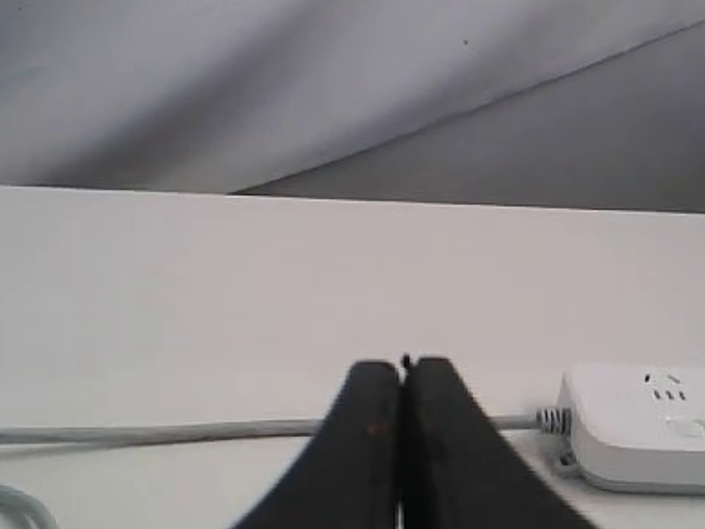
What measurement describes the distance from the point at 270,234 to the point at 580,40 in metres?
0.424

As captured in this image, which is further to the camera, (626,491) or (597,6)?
(597,6)

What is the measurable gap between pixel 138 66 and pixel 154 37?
3.1 cm

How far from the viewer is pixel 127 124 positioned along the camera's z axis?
84.8 centimetres

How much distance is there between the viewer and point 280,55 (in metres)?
0.844

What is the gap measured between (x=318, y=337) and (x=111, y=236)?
187 mm

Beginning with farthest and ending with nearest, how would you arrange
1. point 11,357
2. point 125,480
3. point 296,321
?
point 296,321
point 11,357
point 125,480

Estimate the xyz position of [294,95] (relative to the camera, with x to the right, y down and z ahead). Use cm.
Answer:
(-5.6, -16.5, 86.5)

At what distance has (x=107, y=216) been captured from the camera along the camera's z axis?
64.4cm

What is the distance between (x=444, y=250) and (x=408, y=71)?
0.990 feet

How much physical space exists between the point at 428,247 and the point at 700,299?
18.5 cm

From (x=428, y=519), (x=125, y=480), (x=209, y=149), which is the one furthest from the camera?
(x=209, y=149)

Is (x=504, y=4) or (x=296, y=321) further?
(x=504, y=4)

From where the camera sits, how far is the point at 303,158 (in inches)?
35.29

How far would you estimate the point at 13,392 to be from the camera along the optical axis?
461 mm

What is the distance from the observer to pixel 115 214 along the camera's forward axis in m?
0.648

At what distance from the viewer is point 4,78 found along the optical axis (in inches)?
31.86

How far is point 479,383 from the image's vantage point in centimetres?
48.7

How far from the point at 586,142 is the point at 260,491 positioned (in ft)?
2.077

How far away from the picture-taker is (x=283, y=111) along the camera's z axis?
0.871 metres

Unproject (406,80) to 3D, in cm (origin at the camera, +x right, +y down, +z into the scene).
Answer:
(5.4, -18.2, 87.4)

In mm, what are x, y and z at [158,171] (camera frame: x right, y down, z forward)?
(-189, -91, 877)
